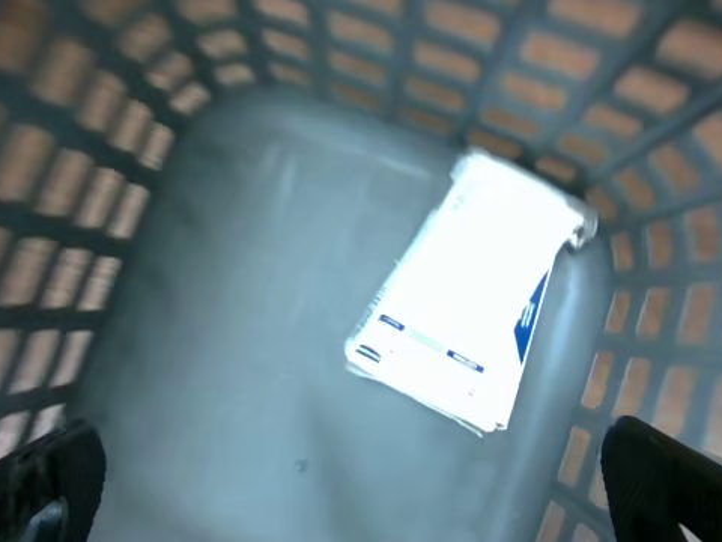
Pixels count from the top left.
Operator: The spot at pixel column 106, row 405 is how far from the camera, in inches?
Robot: It's 9.6 inches away.
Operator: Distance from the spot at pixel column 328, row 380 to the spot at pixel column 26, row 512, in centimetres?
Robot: ~17.6 centimetres
